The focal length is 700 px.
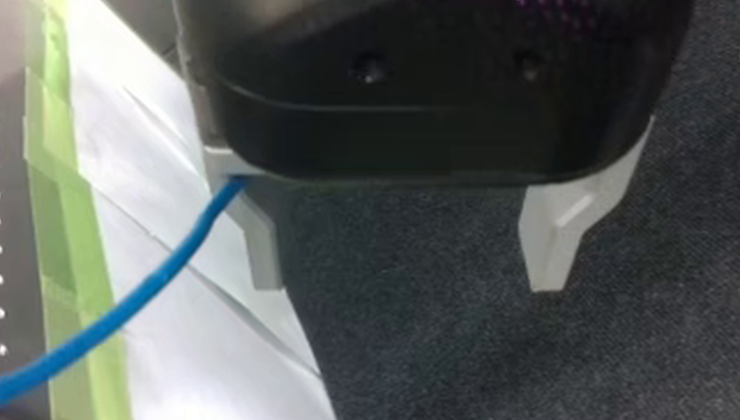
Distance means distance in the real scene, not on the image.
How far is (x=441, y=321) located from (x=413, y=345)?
34mm

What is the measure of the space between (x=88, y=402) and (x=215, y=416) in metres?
0.11

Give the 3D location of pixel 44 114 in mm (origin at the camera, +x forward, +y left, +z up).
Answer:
(453, 210, 62)

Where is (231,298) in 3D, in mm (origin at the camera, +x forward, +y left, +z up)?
(552, 110, -71)

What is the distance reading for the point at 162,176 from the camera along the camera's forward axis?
605 millimetres

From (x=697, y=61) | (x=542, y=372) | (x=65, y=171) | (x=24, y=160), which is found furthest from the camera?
(x=697, y=61)

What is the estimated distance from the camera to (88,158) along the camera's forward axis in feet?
1.56

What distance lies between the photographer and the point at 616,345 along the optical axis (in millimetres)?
551

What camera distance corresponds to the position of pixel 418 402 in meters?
0.60

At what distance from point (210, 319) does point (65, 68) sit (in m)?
0.23

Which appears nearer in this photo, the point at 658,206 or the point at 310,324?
the point at 658,206

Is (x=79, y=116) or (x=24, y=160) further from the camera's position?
(x=79, y=116)

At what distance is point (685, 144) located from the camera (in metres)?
0.63

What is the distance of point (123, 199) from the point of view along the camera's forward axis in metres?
0.48

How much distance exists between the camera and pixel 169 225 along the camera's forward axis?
0.53 metres

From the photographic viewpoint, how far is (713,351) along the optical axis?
0.51 meters

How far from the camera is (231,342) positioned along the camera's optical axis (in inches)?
19.45

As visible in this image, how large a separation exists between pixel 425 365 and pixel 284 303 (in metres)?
0.16

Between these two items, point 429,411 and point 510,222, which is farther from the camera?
point 510,222

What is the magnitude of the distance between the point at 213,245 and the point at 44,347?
0.30 m

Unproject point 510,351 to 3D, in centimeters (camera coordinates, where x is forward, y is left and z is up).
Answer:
(59.6, -12.0, -12.1)

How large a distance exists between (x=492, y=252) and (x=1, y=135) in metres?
0.44

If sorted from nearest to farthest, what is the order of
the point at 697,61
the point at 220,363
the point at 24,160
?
the point at 24,160
the point at 220,363
the point at 697,61
